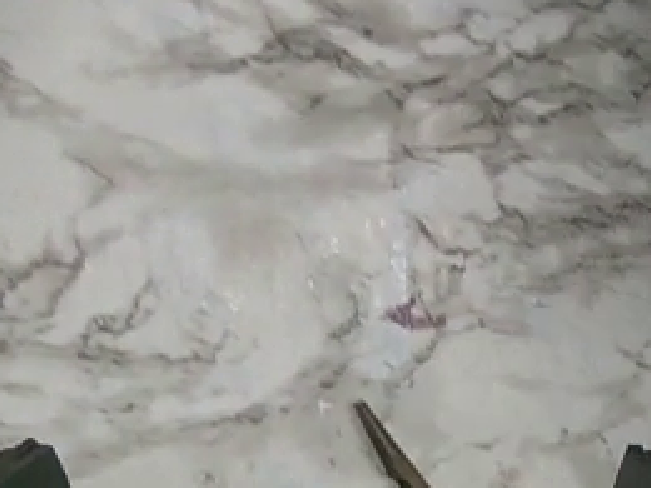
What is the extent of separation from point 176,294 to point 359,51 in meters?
0.118

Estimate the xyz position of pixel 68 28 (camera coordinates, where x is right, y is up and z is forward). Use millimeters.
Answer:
(-84, 70, 338)

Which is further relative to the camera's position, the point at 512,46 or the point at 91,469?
the point at 512,46

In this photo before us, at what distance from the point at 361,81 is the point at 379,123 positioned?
1.7 centimetres

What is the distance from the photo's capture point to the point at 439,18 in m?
0.399

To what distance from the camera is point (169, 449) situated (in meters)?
0.335

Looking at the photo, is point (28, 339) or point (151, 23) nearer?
point (28, 339)

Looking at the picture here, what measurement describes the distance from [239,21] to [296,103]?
3.5cm

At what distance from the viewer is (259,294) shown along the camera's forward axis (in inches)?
13.97

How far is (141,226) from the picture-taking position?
340 mm

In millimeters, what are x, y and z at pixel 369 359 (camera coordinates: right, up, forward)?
(17, -44, 370)

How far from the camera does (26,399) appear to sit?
318 millimetres

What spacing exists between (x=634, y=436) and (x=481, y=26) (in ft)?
0.615

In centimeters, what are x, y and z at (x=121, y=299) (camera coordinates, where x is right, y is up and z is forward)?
(-6.8, -1.9, 33.4)

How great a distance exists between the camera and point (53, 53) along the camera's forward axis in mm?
335

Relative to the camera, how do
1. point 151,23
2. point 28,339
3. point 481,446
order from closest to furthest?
point 28,339 < point 151,23 < point 481,446

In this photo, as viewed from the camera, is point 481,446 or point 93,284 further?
point 481,446

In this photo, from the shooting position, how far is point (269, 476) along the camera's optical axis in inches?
13.70

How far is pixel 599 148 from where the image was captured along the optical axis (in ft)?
1.401

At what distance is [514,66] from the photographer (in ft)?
1.353

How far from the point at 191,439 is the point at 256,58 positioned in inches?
5.44

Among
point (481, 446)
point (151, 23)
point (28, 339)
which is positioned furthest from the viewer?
point (481, 446)

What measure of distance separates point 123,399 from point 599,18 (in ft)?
0.859
